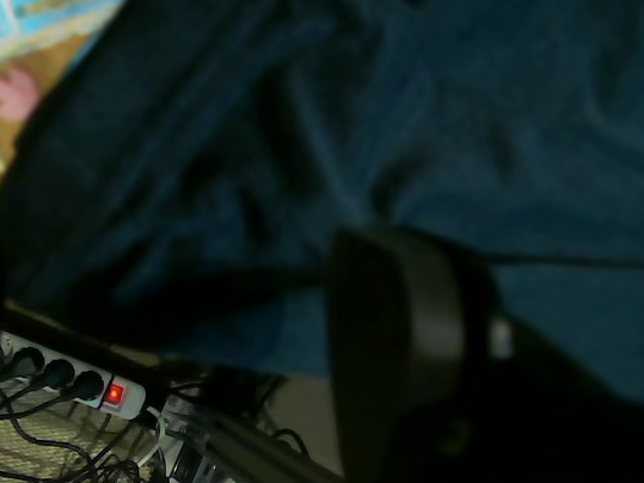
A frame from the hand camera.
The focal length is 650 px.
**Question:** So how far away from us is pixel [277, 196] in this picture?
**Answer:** about 15 cm

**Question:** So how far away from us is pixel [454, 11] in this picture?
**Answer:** about 18 cm

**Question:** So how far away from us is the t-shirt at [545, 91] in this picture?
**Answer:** about 20 cm

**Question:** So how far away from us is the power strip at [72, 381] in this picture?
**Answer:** about 76 cm

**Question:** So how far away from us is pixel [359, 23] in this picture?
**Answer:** about 15 cm

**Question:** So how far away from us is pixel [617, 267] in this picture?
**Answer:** about 22 cm

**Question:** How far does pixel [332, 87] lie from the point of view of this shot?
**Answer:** about 15 cm

